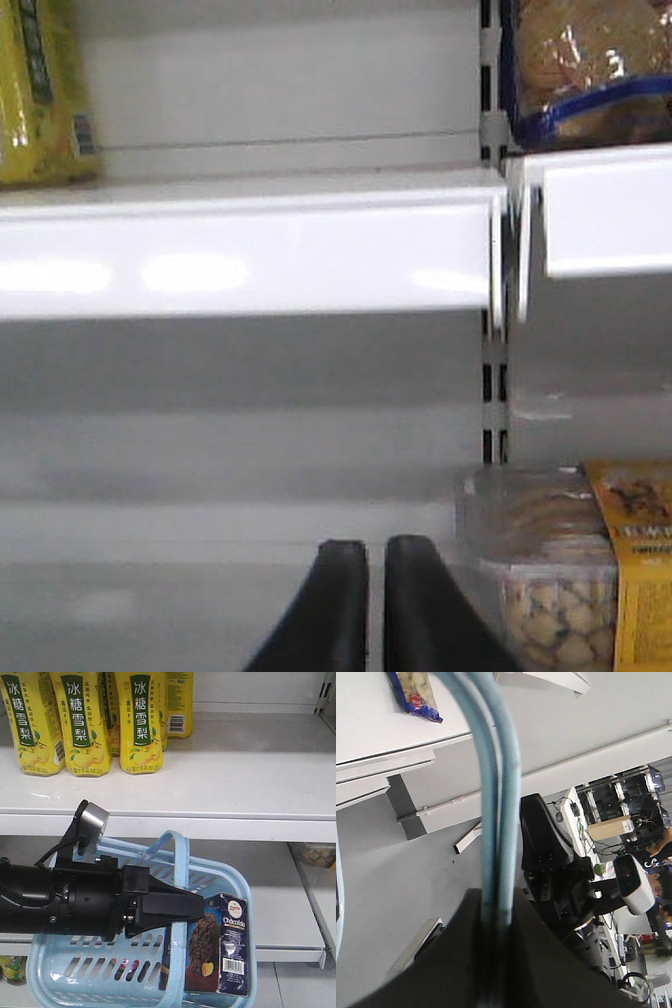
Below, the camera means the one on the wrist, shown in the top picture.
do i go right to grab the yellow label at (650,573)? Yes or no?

Yes

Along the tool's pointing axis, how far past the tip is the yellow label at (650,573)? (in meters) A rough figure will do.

0.29

